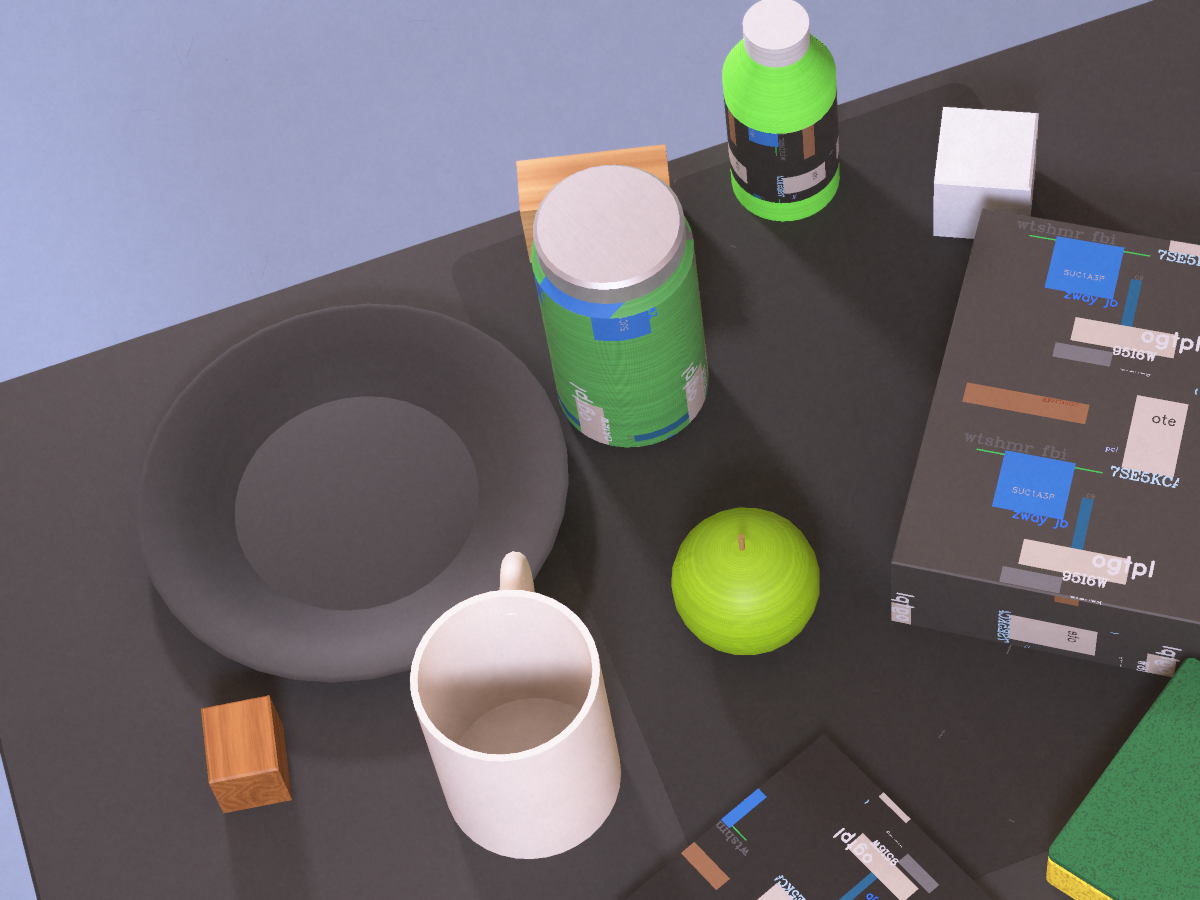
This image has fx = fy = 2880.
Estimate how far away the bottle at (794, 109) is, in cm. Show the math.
Real size ≈ 5.2 cm
Edges: (725, 112), (837, 108)
Size in the image = √((837 - 725)² + (112 - 108)²) = 112 px
Depth = focal length × real size / size in the image = 2880 × 5.2 / 112 = 133.7 cm
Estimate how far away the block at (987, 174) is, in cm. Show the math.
Real size ≈ 4.6 cm
Edges: (935, 171), (1033, 177)
Size in the image = √((1033 - 935)² + (177 - 171)²) = 98 px
Depth = focal length × real size / size in the image = 2880 × 4.6 / 98 = 135.2 cm
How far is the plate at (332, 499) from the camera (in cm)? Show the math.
Real size ≈ 19.8 cm
Edges: (174, 614), (522, 362)
Size in the image = √((522 - 174)² + (614 - 362)²) = 430 px
Depth = focal length × real size / size in the image = 2880 × 19.8 / 430 = 132.6 cm
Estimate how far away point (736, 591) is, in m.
1.22
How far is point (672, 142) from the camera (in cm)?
248.3
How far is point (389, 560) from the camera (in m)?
1.31
